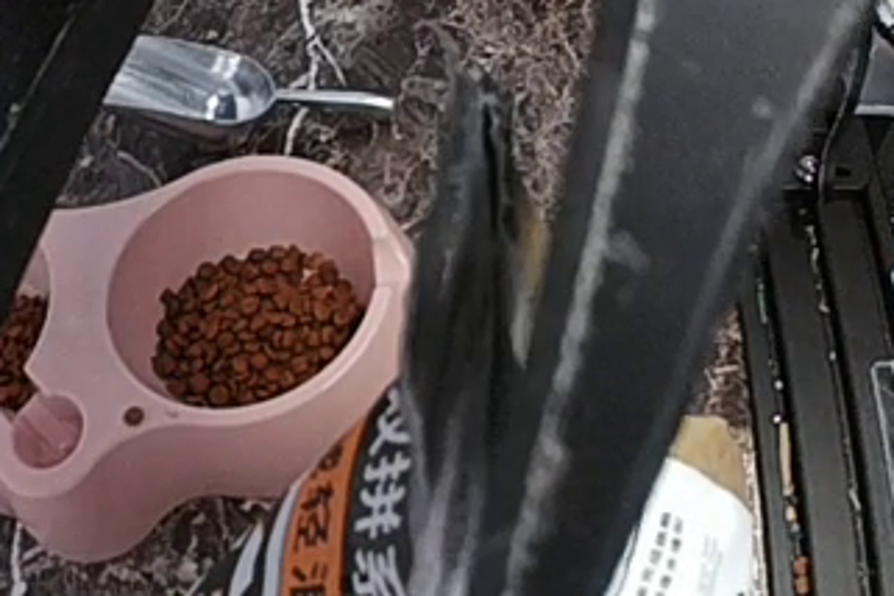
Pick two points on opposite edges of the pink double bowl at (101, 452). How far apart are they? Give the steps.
Actual span ≈ 19.8 cm
Edges: (106, 558), (285, 159)
Span in pixels = √((285 - 106)² + (558 - 159)²) = 437 px
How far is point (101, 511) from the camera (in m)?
0.382
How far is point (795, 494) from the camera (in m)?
0.387
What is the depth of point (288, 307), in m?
0.432
